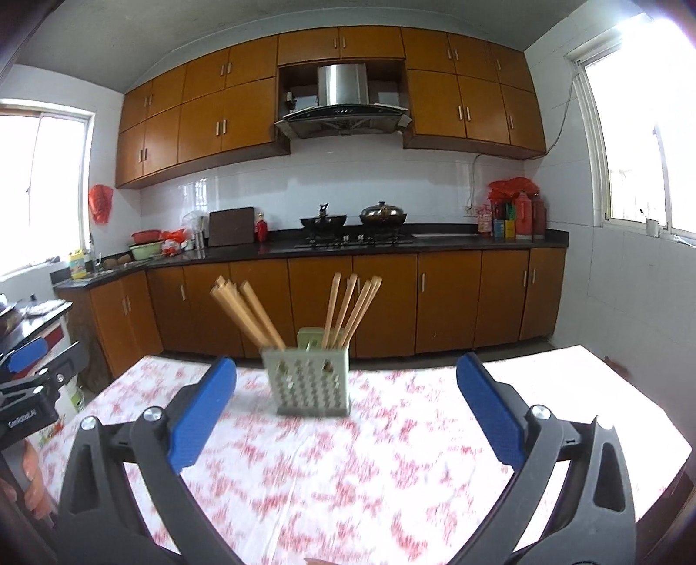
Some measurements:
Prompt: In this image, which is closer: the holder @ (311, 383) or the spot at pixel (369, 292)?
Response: The spot at pixel (369, 292) is closer.

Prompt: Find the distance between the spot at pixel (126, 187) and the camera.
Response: Around 1.68 meters.

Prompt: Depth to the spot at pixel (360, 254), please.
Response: 1.49 meters, roughly.

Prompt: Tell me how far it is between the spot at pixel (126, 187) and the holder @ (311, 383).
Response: Straight line: 2.55 meters.

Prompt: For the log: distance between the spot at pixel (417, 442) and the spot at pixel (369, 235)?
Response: About 1.48 meters apart.

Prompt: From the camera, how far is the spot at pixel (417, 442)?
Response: It's 0.34 meters away.

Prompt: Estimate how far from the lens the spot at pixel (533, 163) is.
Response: 1.66 meters, roughly.

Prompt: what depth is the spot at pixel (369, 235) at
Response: Roughly 1.71 meters.

